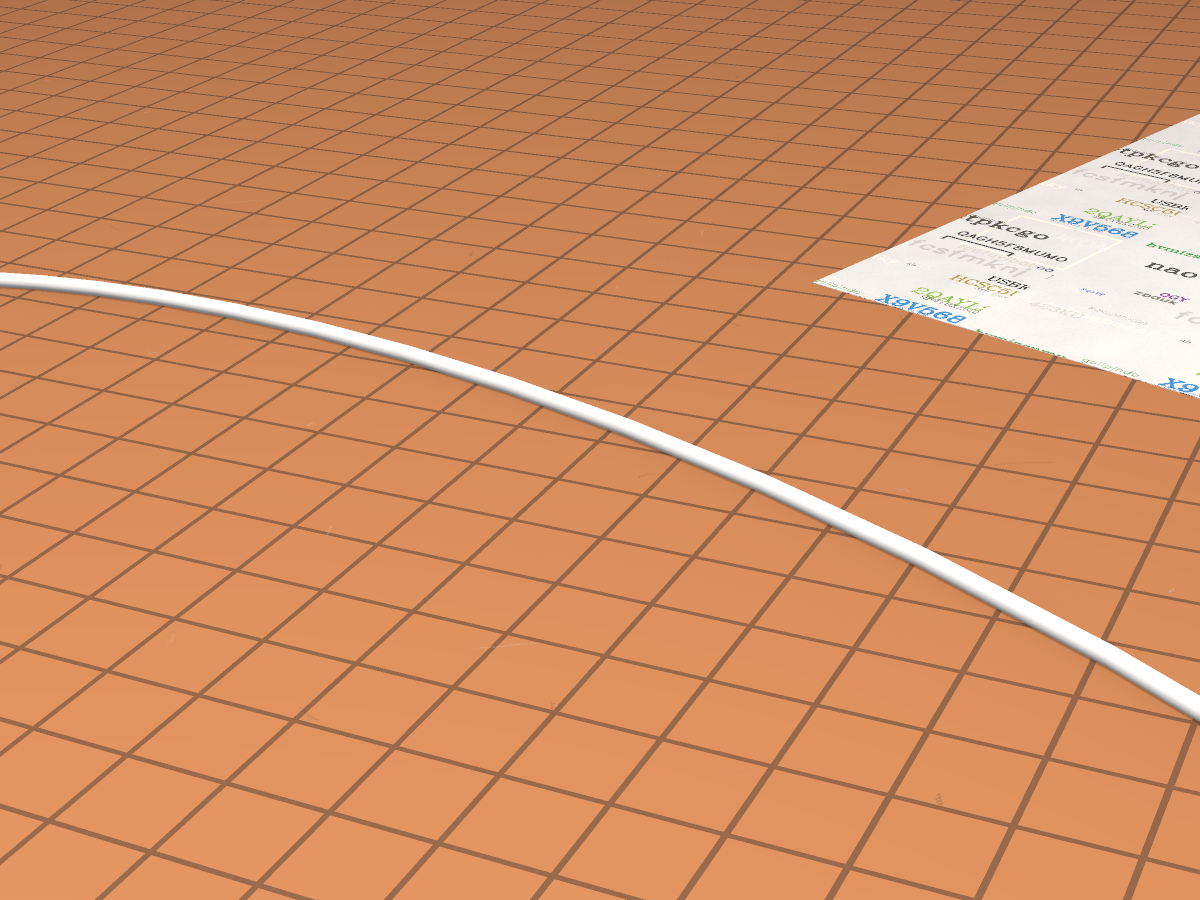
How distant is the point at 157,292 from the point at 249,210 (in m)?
0.083

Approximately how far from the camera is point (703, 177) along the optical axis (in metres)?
0.660

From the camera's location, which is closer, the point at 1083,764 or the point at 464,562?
the point at 1083,764

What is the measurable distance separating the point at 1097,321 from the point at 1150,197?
108 mm

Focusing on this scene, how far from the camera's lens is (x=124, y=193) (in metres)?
0.662

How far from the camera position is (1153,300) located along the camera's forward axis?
0.552 meters

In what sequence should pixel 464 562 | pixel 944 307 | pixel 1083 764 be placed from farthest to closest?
pixel 944 307 → pixel 464 562 → pixel 1083 764

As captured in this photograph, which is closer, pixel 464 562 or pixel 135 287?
pixel 464 562

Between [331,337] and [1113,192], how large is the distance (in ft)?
0.848

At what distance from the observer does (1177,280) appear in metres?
0.565

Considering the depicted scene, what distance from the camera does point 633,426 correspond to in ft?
1.572

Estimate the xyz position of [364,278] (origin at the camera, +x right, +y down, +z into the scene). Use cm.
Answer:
(-6.9, -5.0, 58.5)

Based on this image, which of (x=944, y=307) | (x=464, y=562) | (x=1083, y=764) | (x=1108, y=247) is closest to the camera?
(x=1083, y=764)

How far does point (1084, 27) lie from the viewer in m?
0.823

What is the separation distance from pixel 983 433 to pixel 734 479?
0.215 ft

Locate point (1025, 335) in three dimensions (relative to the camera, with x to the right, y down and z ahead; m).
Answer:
(0.113, -0.030, 0.532)

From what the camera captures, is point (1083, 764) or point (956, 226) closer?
point (1083, 764)

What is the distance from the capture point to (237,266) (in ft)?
1.957

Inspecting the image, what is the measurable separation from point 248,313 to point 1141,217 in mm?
271

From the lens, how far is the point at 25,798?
35.6 cm

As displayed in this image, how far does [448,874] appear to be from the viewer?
1.093 ft

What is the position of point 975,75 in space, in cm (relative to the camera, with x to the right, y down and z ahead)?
(14.3, -14.2, 76.2)

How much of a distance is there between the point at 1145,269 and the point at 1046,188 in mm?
75
